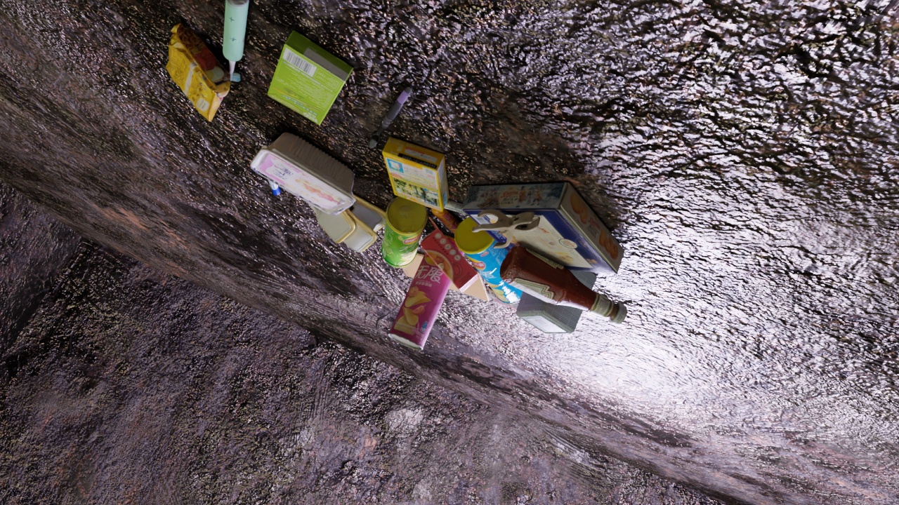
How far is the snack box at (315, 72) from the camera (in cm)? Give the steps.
Edge pixels: (278, 59), (338, 94)
True size across the line of sight: about 9.2 cm
Size in pixels = sqrt((338 - 278)^2 + (94 - 59)^2) = 69 px
Focal length: about 640 px
Depth = focal length * true size / size in pixels = 640 * 9.2 / 69 = 85.3 cm
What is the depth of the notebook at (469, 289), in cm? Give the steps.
Edge pixels: (401, 269), (489, 297)
True size across the line of sight: about 20.0 cm
Size in pixels = sqrt((489 - 401)^2 + (297 - 269)^2) = 92 px
Depth = focal length * true size / size in pixels = 640 * 20.0 / 92 = 139.1 cm
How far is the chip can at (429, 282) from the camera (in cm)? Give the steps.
Edge pixels: (446, 236), (405, 346)
True size across the line of sight: about 21.7 cm
Size in pixels = sqrt((446 - 405)^2 + (346 - 236)^2) = 117 px
Depth = focal length * true size / size in pixels = 640 * 21.7 / 117 = 118.7 cm
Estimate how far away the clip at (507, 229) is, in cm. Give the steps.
Edge pixels: (478, 224), (535, 228)
True size across the line of sight: about 8.1 cm
Size in pixels = sqrt((535 - 478)^2 + (228 - 224)^2) = 57 px
Depth = focal length * true size / size in pixels = 640 * 8.1 / 57 = 90.9 cm
